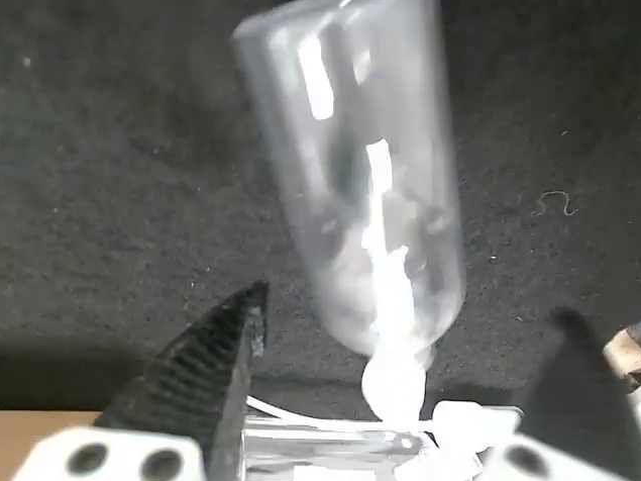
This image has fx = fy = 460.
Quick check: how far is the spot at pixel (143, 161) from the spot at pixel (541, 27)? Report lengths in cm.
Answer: 11.7 cm
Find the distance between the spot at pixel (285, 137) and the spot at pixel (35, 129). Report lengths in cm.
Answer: 6.8 cm
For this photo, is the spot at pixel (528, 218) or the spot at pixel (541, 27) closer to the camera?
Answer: the spot at pixel (541, 27)
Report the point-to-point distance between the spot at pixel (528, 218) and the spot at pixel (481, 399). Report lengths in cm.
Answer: 10.5 cm
